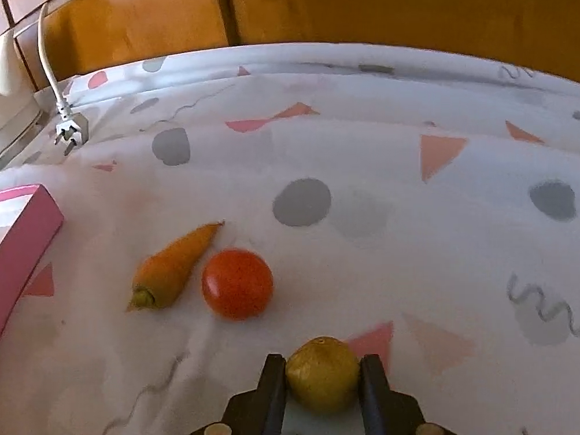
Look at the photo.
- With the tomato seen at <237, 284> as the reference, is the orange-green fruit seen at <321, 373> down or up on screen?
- Down
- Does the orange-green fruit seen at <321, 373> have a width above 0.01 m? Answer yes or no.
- Yes
